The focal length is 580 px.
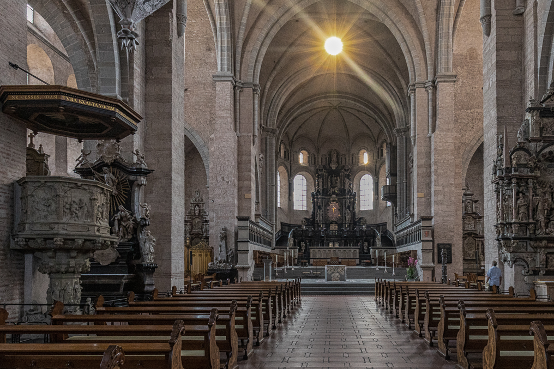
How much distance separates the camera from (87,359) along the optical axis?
4786mm

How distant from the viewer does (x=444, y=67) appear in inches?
975

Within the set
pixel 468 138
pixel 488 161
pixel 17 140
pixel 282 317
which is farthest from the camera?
pixel 468 138

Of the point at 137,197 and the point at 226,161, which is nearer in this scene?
the point at 137,197

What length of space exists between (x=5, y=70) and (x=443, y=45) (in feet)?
64.2

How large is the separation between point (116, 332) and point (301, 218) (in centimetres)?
4395

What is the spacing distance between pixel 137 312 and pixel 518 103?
432 inches

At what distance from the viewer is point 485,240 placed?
49.5 feet

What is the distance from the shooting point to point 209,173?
2634 cm

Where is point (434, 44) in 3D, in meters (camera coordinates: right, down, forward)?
(7.07, -6.28, 25.57)

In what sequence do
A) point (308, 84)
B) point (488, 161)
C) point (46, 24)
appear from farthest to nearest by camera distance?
point (308, 84), point (46, 24), point (488, 161)

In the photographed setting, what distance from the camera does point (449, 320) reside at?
7.48m

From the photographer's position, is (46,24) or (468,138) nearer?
(46,24)

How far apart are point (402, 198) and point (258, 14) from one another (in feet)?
51.7

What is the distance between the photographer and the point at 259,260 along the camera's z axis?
29.1m

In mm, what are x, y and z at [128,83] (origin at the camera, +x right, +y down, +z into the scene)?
(-3633, -2506, 14645)

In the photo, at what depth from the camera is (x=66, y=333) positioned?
590cm

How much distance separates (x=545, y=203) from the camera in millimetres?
11868

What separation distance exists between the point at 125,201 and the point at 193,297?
179 inches

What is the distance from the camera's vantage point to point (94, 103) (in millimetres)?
9220

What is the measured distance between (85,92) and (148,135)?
6264 millimetres

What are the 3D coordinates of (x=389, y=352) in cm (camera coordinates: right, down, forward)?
(150, 224, 762)

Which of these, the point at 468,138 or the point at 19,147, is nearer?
the point at 19,147
